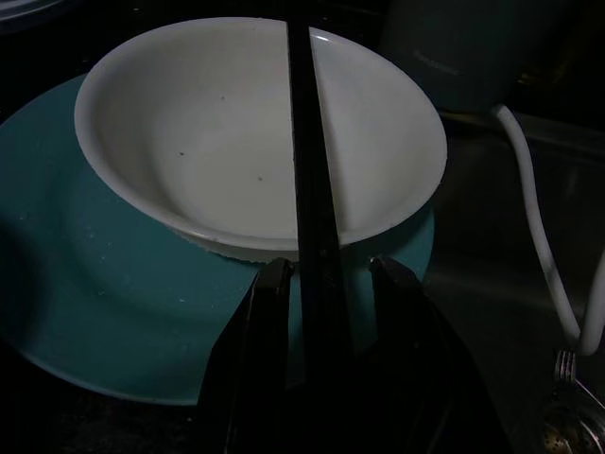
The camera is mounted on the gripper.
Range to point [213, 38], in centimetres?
19.7 cm
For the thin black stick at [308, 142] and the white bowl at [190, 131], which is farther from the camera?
the white bowl
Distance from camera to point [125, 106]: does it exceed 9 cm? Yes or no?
yes
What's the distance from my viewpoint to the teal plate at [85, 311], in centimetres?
15.0 cm
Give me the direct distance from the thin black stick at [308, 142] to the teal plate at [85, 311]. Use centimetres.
11.0 cm
